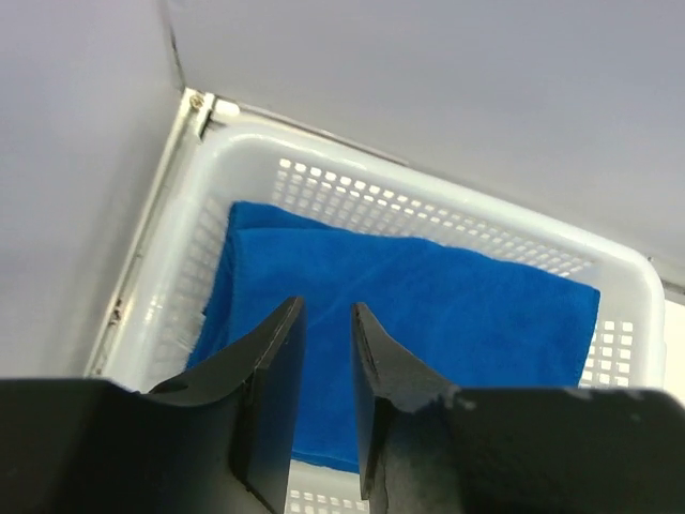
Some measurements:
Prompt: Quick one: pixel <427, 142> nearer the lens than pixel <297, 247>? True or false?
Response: False.

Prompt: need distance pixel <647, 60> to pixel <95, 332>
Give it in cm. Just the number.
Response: 42.1

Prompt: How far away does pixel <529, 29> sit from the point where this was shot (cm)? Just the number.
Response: 22.5

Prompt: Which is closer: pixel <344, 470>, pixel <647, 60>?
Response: pixel <647, 60>

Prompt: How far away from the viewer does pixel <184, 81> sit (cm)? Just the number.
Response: 36.8

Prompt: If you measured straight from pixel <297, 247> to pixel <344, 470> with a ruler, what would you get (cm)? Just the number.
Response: 16.9

